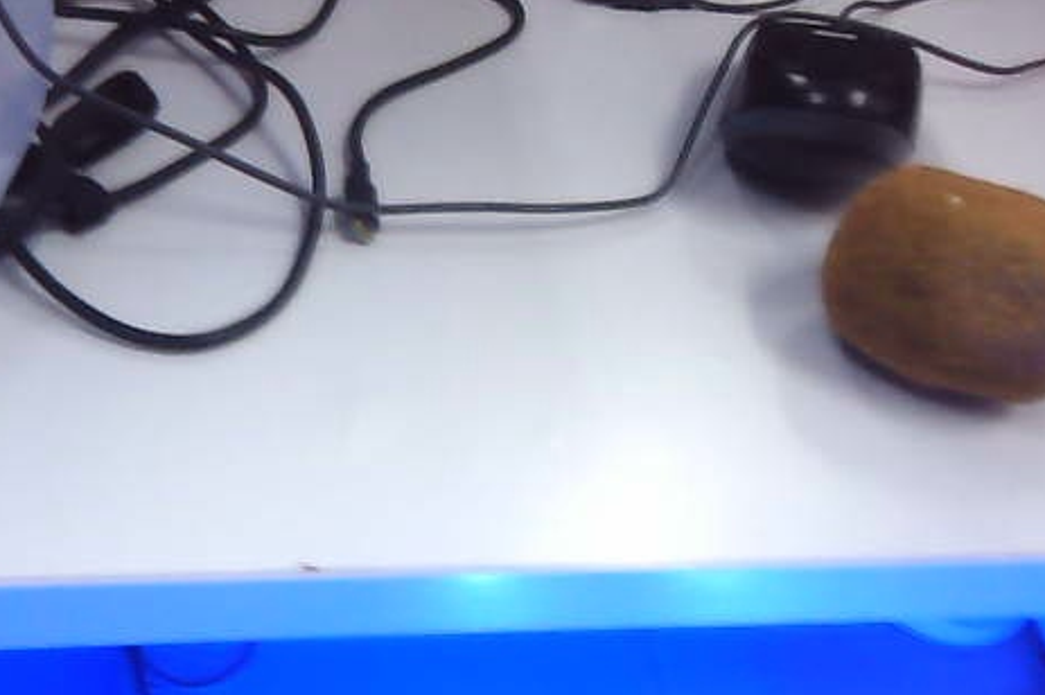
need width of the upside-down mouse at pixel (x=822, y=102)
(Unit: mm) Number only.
52

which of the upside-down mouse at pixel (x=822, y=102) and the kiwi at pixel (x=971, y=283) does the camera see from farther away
upside-down mouse

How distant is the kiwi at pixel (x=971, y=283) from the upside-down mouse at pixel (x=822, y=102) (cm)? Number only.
7.3

